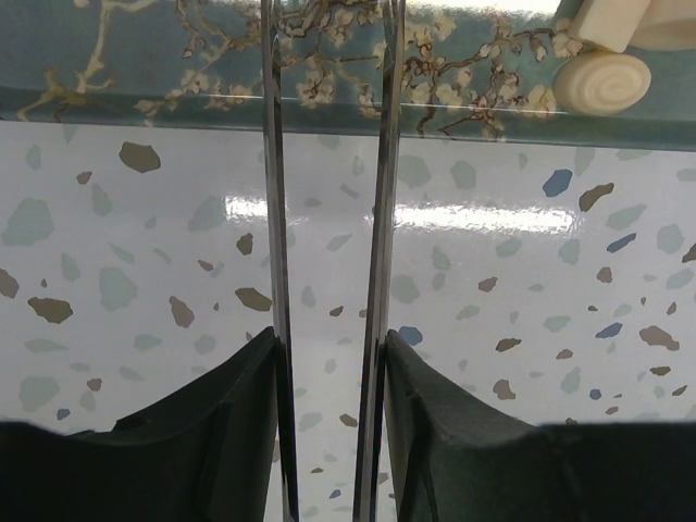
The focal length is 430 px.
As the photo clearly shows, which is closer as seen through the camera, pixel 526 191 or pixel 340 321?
pixel 526 191

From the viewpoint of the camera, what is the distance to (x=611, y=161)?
0.686 feet

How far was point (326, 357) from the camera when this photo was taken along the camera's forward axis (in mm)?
254

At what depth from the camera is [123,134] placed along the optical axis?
19.6 cm

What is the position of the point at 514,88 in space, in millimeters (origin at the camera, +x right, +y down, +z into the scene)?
(72, -79, 189)

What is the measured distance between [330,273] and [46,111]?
0.14 meters

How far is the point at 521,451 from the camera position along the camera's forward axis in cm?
3.7

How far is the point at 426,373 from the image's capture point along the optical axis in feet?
0.33

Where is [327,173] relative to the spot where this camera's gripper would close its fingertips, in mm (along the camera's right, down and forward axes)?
(-5, -69, 59)

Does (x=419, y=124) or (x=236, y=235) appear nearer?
(x=419, y=124)

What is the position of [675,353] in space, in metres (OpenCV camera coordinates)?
(0.200, 0.056, 0.261)

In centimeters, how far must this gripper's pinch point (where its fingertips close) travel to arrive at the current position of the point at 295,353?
11.2

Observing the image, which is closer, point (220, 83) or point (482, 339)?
point (220, 83)

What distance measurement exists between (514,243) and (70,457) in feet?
0.72

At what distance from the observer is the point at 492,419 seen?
0.239 ft

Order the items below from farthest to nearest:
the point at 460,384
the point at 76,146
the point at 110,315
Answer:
the point at 460,384 > the point at 110,315 > the point at 76,146

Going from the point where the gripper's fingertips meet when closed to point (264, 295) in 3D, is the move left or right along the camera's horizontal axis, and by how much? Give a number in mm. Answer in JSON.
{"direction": "left", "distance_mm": 42}

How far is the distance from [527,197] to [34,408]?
1.050 feet

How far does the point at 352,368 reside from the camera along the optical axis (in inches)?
10.17

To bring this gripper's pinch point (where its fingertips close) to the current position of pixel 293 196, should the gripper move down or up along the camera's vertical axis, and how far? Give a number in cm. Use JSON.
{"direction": "up", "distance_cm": 5.8}

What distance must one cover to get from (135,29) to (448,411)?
0.628 ft

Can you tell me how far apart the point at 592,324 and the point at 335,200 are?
0.17 metres

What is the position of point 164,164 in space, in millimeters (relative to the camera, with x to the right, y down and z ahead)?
(-92, -48, 203)

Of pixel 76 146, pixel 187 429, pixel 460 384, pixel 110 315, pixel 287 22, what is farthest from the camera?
pixel 460 384

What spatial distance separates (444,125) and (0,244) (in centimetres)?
23.1

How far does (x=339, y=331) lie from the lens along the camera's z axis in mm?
247

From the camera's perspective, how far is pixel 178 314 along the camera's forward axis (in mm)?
239
